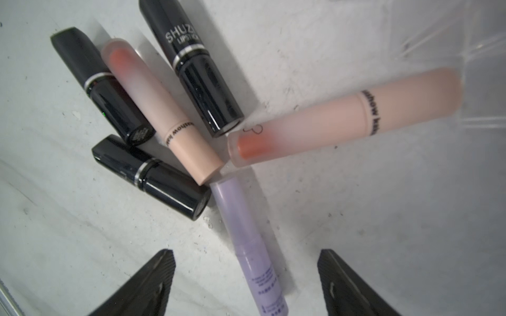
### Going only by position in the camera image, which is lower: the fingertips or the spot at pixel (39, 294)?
the spot at pixel (39, 294)

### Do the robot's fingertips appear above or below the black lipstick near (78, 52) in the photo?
below

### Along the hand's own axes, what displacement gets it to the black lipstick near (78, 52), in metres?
left: 0.100 meters, up: 0.094 meters and forward: 0.056 meters

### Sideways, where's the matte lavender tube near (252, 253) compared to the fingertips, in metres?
right: 0.003 meters

